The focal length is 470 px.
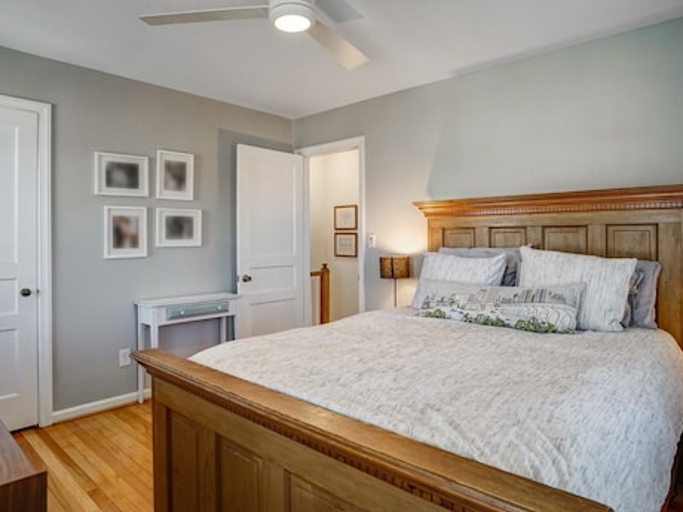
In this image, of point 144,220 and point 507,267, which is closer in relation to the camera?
point 507,267

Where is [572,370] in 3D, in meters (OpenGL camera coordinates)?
(0.82, -0.40, -1.65)

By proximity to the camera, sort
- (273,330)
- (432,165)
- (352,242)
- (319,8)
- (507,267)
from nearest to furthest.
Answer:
(319,8) → (507,267) → (432,165) → (273,330) → (352,242)

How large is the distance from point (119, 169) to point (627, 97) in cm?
348

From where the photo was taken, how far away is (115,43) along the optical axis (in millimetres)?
2894

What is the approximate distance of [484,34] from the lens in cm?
272

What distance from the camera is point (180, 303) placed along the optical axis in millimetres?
3613

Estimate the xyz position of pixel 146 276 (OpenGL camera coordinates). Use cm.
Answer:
(-152, -16, -371)

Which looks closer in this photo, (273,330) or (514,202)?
(514,202)

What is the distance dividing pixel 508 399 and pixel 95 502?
2067 millimetres

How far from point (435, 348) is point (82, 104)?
118 inches

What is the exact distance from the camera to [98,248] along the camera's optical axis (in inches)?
136

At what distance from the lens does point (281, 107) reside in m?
4.29

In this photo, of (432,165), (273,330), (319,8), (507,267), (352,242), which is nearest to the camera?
(319,8)

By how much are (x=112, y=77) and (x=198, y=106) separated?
2.26 ft

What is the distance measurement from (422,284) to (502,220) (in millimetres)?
758

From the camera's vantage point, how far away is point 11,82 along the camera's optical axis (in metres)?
3.03

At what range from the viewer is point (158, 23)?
206 cm

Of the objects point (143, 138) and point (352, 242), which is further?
point (352, 242)

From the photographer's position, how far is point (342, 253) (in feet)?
19.3

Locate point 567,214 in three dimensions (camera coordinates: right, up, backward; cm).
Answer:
(145, 27, -291)

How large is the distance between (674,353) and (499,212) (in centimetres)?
137

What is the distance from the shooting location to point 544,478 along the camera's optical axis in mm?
1020
